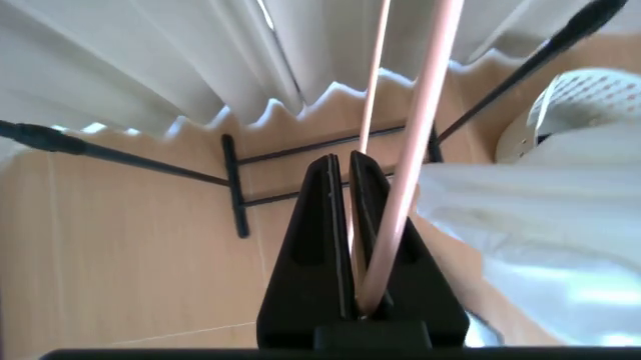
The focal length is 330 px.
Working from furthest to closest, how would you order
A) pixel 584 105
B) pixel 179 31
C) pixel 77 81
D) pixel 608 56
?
pixel 608 56 > pixel 584 105 > pixel 77 81 > pixel 179 31

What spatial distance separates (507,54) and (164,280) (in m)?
1.53

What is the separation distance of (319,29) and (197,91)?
455mm

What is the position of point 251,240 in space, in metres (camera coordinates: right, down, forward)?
(-0.248, 0.229, 1.233)

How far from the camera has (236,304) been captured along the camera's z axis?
1206 mm

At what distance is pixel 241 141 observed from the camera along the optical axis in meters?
1.29

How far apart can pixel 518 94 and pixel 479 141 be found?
0.23 m

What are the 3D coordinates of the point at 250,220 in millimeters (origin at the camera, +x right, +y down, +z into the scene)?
(-254, 155, 1244)

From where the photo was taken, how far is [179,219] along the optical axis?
1272mm

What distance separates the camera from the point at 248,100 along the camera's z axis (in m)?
1.12

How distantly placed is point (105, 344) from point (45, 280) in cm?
36.7

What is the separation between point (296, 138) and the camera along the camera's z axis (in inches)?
49.97

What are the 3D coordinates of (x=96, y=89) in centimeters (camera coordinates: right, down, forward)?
(-62.2, -25.4, 91.7)

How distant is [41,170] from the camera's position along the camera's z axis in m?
1.37

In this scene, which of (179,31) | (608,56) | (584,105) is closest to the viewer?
(179,31)

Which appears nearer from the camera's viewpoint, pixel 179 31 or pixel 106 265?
pixel 179 31

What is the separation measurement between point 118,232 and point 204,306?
459mm

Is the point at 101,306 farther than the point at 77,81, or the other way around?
the point at 101,306

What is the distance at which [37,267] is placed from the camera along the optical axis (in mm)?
1304

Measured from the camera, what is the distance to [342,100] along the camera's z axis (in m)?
1.27

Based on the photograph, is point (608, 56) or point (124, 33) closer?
point (124, 33)

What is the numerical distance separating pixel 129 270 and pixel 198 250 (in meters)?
0.29

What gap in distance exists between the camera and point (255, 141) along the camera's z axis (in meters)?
1.28
